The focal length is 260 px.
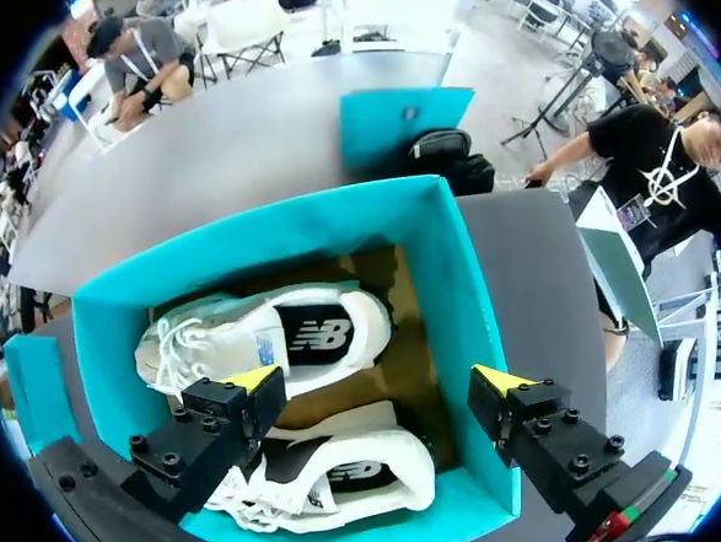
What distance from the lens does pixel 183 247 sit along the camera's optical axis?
164 millimetres

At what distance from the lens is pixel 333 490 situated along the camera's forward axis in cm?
19.0

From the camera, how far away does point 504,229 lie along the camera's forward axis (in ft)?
1.041

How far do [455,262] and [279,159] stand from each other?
2.484 feet

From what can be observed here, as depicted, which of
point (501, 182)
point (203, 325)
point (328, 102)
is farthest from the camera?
point (501, 182)

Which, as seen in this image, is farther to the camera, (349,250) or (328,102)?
(328,102)

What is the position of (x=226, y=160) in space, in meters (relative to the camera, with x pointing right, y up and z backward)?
(-0.415, 0.338, -0.666)

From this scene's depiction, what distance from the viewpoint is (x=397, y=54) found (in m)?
0.452

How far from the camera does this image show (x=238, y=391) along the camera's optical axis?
0.076m

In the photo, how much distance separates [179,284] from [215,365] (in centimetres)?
10.6

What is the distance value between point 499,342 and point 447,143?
85.5 cm

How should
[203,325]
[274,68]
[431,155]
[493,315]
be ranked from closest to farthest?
[493,315] < [203,325] < [274,68] < [431,155]

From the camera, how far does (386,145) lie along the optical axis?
83.6 centimetres

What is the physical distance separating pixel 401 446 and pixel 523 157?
5.695ft

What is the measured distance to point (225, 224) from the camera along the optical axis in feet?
0.514

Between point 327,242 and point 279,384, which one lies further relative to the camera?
point 327,242

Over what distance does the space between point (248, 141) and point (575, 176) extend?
2.023 m

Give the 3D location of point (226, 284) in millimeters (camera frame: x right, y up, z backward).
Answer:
(-155, -15, -270)

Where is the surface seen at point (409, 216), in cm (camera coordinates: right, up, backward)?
(4.3, 4.8, -22.0)

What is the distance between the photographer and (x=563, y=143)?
137.9cm

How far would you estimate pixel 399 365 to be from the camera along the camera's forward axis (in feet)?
0.869

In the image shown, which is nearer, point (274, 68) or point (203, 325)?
point (203, 325)

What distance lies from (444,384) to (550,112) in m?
2.378
